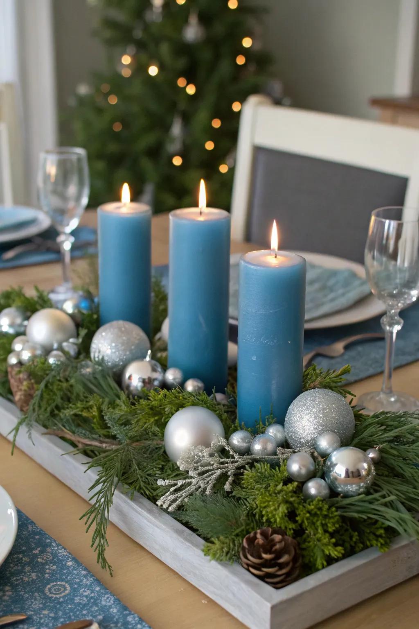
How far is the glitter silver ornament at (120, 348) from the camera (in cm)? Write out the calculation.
Opposite edges: (89, 347), (150, 347)
True span ≈ 7.1 cm
Span in pixels = 150 - 89 = 61 px
Focal length ≈ 1320 px
Distance from the camera = focal length × true span / span in pixels = 1320 × 7.1 / 61 = 153.6 cm
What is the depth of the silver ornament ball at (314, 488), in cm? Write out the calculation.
Opposite edges: (302, 489), (330, 489)
True span ≈ 2.7 cm
Span in pixels = 330 - 302 = 28 px
Distance from the camera = focal length × true span / span in pixels = 1320 × 2.7 / 28 = 127.3 cm
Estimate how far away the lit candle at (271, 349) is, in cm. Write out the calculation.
Opposite edges: (268, 250), (264, 425)
True span ≈ 18.1 cm
Span in pixels = √((268 - 264)² + (425 - 250)²) = 175 px
Distance from the camera = focal length × true span / span in pixels = 1320 × 18.1 / 175 = 136.5 cm
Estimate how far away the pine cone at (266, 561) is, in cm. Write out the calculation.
Opposite edges: (239, 557), (301, 557)
True span ≈ 5.7 cm
Span in pixels = 301 - 239 = 62 px
Distance from the camera = focal length × true span / span in pixels = 1320 × 5.7 / 62 = 121.4 cm
